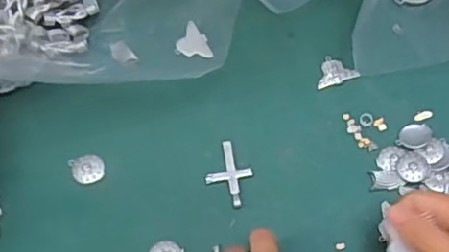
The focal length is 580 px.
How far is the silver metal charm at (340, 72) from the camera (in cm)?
48.2
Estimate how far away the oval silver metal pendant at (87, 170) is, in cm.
44.0
